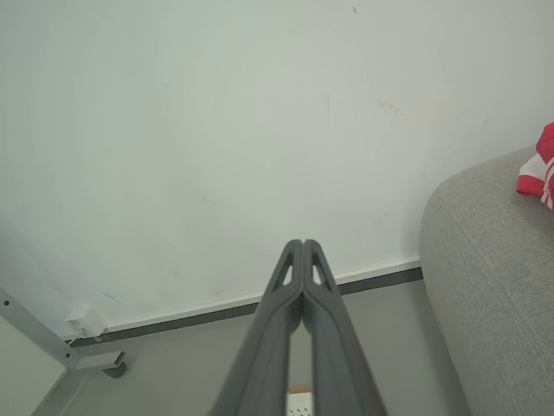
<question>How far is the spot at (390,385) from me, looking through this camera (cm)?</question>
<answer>48.7 centimeters.</answer>
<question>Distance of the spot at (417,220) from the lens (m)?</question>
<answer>0.600 meters.</answer>
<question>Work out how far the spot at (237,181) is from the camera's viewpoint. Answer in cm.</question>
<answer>62.7 centimeters.</answer>
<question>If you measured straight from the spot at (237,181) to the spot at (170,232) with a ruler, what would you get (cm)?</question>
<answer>23.5 centimeters.</answer>
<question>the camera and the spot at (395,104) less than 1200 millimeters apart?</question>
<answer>Yep.</answer>
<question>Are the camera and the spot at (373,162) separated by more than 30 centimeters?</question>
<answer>Yep.</answer>
